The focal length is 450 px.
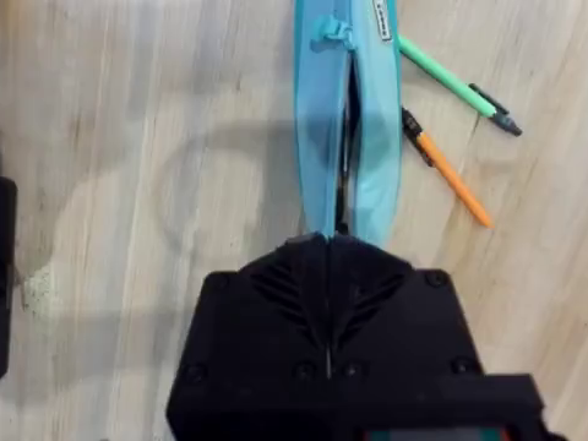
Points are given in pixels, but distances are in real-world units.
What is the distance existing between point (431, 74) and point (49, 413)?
1.616 feet

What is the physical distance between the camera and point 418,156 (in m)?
0.40

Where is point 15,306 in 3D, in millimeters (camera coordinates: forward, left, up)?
(437, 259, -80)

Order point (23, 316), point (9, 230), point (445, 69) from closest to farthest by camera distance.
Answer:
point (445, 69), point (9, 230), point (23, 316)

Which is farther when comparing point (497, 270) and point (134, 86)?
point (497, 270)

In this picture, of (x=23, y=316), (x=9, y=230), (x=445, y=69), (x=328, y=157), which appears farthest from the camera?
(x=23, y=316)

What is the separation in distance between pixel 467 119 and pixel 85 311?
395mm

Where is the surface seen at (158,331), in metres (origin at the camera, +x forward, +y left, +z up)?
(0.444, 0.130, -0.107)

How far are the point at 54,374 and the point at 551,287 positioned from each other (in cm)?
49.9

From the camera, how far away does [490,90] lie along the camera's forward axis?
37.9cm

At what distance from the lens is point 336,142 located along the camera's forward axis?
29.4cm

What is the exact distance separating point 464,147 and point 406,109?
65mm

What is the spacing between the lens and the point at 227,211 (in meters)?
0.41

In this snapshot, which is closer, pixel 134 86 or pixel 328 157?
pixel 328 157

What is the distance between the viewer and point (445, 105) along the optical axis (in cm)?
38.3

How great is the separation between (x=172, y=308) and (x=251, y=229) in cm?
11.0

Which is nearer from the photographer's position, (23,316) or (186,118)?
(186,118)

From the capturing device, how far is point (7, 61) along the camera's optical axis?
1.227ft

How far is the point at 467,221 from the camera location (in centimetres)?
41.3

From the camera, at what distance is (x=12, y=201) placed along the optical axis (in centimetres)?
40.2

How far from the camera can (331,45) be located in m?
0.29

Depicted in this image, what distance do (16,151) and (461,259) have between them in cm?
40.8

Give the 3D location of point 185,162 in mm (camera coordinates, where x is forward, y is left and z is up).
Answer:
(398, 94, 51)
